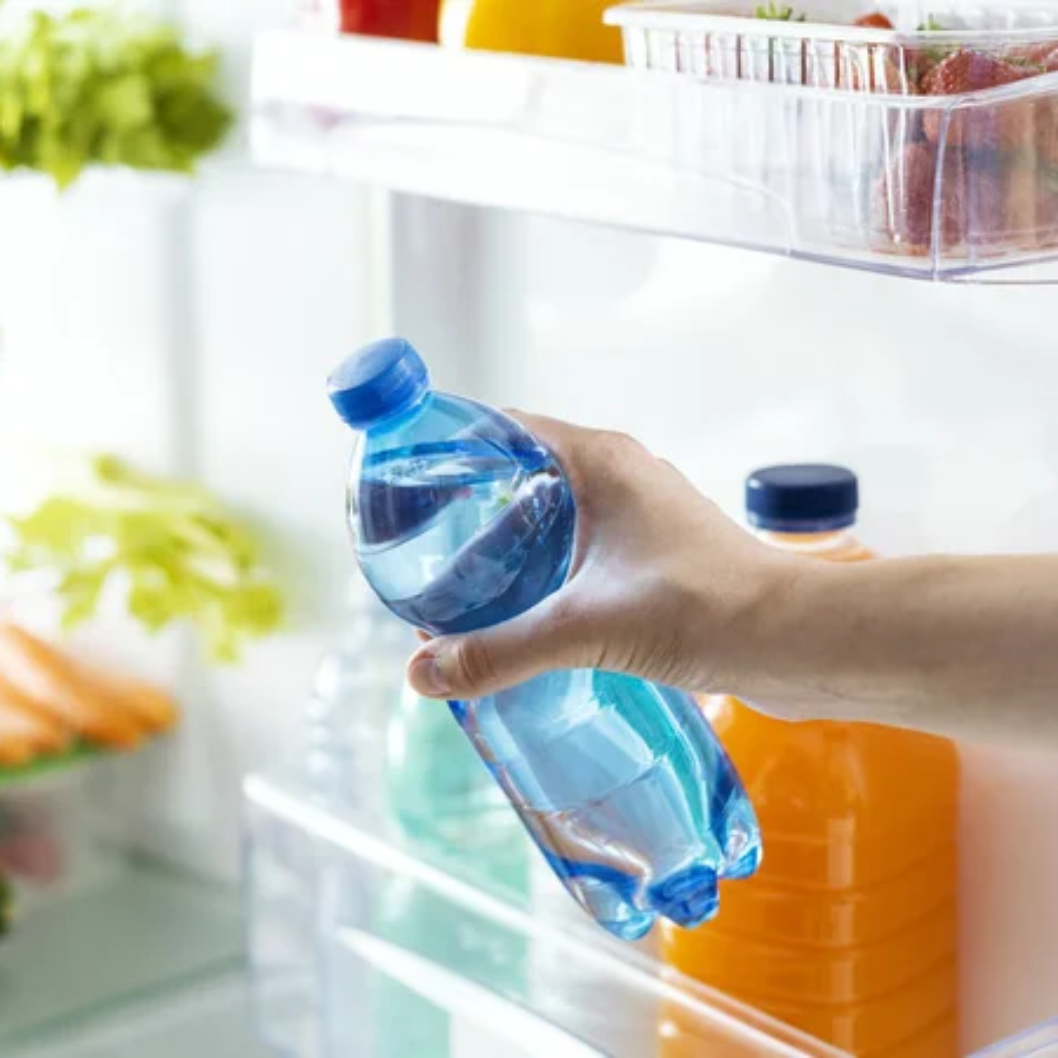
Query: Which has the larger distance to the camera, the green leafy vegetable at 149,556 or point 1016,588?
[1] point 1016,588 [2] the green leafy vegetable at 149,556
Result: 2
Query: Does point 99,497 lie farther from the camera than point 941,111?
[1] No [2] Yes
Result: 2
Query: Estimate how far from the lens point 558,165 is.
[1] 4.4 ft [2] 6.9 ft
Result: 1
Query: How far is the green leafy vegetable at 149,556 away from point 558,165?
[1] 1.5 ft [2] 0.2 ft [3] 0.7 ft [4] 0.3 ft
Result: 1
